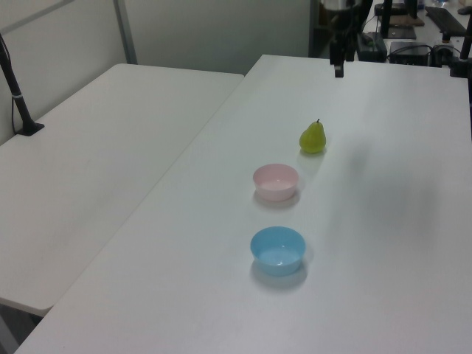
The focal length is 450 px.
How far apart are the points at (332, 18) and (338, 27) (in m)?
0.03
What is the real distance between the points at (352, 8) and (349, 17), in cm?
3.3
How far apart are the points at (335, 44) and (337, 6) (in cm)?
8.7
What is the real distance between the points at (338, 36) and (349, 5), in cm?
7.9
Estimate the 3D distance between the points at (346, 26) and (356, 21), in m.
0.03
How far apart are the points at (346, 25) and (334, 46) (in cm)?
5.6
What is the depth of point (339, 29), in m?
1.09
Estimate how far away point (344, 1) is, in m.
1.04
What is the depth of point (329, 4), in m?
1.06
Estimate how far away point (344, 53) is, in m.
1.12
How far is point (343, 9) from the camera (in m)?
1.05
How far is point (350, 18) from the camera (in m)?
1.07
